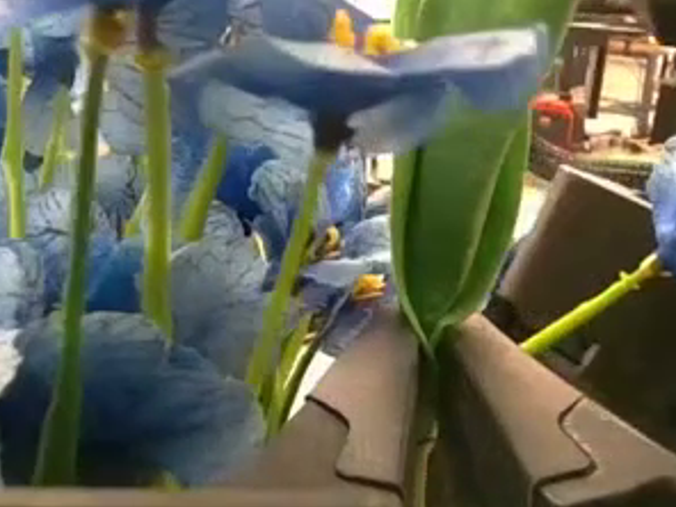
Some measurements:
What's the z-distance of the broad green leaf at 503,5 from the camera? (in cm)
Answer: 8.0 cm
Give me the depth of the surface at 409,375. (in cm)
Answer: 8.1 cm
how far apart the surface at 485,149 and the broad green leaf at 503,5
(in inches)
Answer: 0.7 in
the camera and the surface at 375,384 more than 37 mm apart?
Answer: yes
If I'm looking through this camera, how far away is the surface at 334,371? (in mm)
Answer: 82 mm
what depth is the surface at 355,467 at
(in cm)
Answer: 6.3 cm
